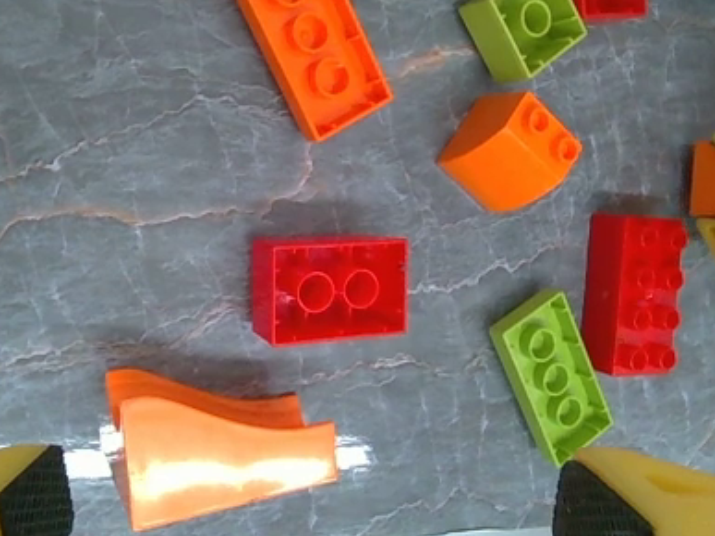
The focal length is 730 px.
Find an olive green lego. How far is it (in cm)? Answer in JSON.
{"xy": [536, 339], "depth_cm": 28.3}
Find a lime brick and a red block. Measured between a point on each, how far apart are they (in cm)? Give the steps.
Lime brick: pixel (523, 21), depth ≈ 26.4 cm
Red block: pixel (335, 285), depth ≈ 23.3 cm
Offset in the image plane ≈ 11.6 cm
Depth offset = 26.4 − 23.3 = 3.1 cm
Total distance = √(offset in the image plane² + depth offset²) = √(11.6² + 3.1²) = 12.0 cm
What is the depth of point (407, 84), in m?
0.261
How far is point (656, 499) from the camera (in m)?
0.074
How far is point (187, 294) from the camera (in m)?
0.235
